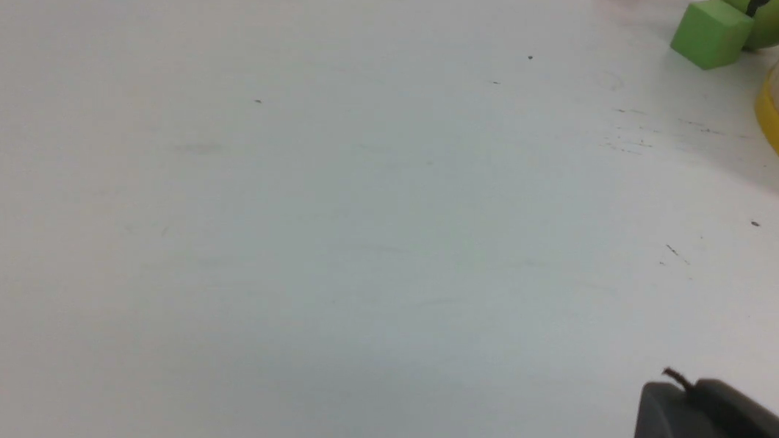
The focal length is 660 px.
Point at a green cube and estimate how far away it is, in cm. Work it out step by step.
Pixel: (713, 30)
Edges: (681, 19), (741, 49)
Size in the image = √((741 - 681)² + (49 - 19)²) = 67 px
Actual size ≈ 4.7 cm
Depth = focal length · actual size / size in the image = 660 · 4.7 / 67 = 46.3 cm
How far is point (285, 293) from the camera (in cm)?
25.0
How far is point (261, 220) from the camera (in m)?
0.276
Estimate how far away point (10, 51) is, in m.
0.327
